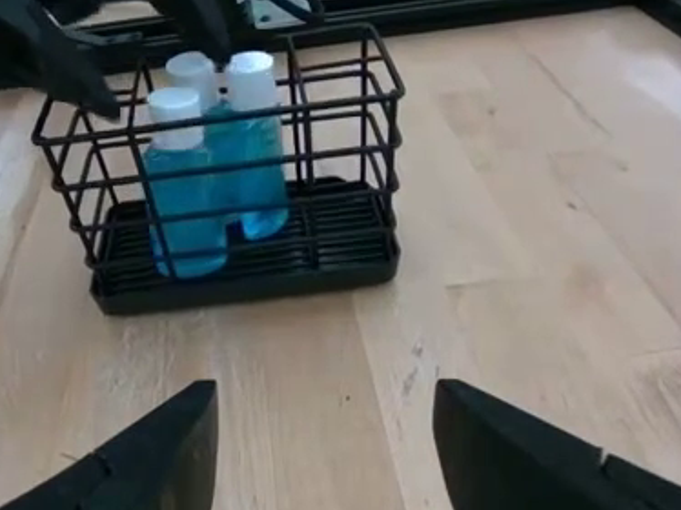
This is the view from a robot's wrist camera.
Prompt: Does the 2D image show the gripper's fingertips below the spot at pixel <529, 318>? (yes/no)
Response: Yes

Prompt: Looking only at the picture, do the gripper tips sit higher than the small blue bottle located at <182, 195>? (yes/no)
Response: No

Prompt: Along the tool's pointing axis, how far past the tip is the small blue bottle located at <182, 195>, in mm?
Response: 162

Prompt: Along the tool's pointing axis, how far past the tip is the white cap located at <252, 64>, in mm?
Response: 184

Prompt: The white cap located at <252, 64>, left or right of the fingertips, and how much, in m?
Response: left by 0.018

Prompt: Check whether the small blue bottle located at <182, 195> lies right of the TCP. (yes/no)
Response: No

